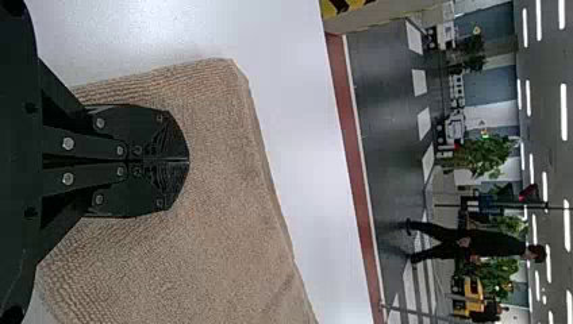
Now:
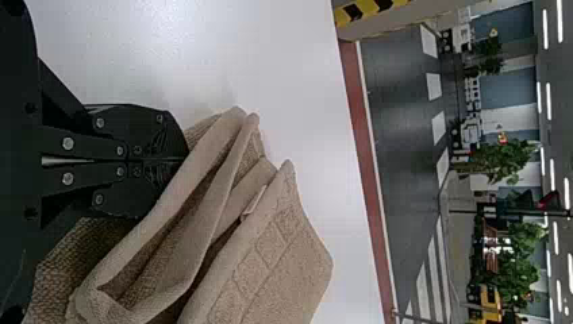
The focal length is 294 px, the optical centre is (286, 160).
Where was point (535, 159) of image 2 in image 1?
[516, 154]
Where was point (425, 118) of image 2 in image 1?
[410, 113]
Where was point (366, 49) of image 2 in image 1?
[353, 43]
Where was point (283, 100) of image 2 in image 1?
[262, 72]
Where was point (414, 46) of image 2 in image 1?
[399, 42]
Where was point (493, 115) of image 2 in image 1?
[476, 111]
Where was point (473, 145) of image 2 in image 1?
[457, 140]
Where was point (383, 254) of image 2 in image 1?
[370, 248]
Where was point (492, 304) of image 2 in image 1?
[475, 295]
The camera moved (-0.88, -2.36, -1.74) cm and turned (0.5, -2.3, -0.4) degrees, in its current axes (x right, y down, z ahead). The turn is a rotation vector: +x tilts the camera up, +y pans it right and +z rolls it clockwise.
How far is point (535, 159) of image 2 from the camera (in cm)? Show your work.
In image 1: (516, 154)
Lens distortion: small
With the camera's turn undone = (516, 154) rotated by (-0.5, 2.3, 0.4) degrees = (536, 158)
Shift in x = 536 - 535 = 1 px, too small to triangulate
Depth by eye ≈ 1046.0 cm
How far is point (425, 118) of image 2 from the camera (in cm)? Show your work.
In image 1: (410, 113)
Lens distortion: small
With the camera's turn undone = (410, 113) rotated by (-0.5, 2.3, 0.4) degrees = (424, 116)
Shift in y = 116 - 118 = -2 px, too small to triangulate
Depth by eye ≈ 543.2 cm
